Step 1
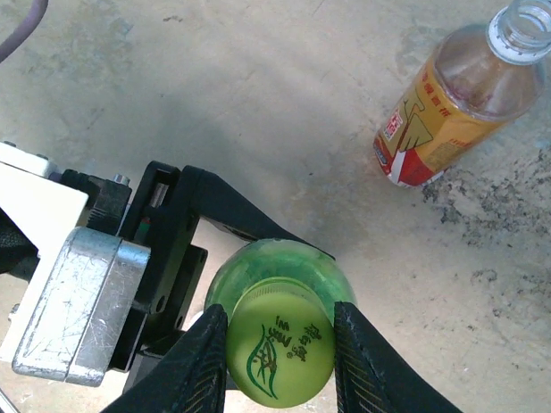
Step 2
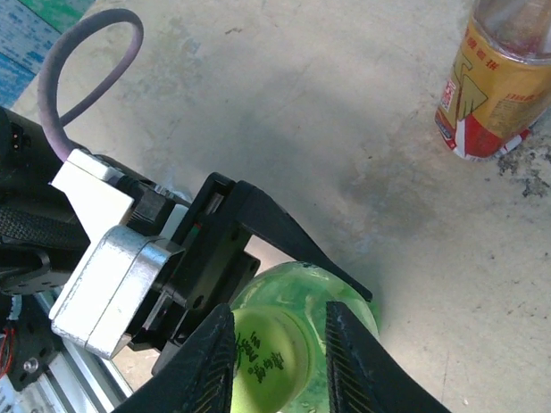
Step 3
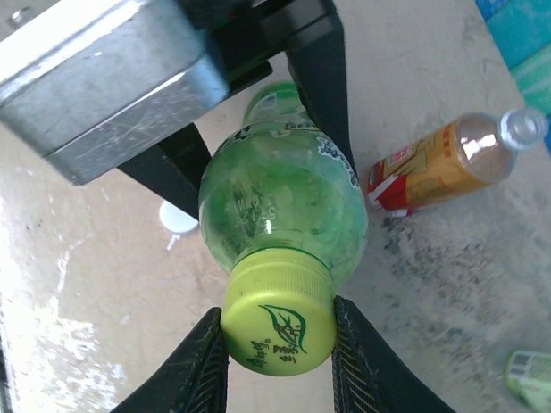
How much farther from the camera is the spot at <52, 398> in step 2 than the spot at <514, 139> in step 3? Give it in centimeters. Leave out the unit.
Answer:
11.9
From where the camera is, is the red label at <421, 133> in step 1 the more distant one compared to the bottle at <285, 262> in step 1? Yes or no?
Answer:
yes
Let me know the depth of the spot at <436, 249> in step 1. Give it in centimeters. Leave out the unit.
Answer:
31.4
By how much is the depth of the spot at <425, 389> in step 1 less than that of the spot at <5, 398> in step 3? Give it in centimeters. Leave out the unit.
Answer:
21.5
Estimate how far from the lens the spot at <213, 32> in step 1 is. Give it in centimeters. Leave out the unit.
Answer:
37.8
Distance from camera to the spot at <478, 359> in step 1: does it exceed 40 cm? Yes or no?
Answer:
no
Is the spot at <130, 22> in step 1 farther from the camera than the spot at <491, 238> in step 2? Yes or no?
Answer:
yes
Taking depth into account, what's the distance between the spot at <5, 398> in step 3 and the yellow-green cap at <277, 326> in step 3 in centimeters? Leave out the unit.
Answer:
30.3
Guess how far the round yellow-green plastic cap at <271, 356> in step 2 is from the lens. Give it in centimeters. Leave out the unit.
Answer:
9.8
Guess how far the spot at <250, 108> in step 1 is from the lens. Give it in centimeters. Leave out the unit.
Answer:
35.5
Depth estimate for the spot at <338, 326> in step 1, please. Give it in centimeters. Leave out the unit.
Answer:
8.8
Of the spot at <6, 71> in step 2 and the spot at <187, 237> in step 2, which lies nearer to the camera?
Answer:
spot at <187, 237> in step 2
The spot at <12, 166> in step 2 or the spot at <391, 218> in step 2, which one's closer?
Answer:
spot at <12, 166> in step 2
